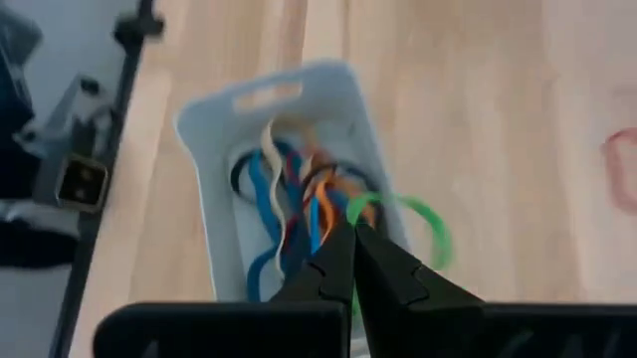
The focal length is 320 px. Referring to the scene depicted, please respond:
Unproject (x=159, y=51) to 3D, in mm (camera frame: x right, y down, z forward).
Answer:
(-180, -146, 359)

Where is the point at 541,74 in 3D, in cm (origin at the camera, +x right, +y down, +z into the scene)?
(20.7, -10.0, 29.8)

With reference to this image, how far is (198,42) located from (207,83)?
5.5 centimetres

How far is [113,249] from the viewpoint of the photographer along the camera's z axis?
0.303 metres

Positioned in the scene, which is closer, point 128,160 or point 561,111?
point 561,111

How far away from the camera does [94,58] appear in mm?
367

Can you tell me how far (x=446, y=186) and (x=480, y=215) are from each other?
36mm

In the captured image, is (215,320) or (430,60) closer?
(215,320)

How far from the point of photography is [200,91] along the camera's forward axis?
0.338 metres

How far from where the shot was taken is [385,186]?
0.218 m

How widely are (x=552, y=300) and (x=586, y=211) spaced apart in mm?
79

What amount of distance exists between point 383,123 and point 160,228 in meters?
0.232

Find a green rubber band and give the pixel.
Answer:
[435,225]

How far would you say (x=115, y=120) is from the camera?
0.338m

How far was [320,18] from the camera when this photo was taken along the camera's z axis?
0.344m

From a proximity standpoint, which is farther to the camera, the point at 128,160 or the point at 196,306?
the point at 128,160

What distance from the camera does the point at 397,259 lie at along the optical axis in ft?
0.255

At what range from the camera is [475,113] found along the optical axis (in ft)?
0.970
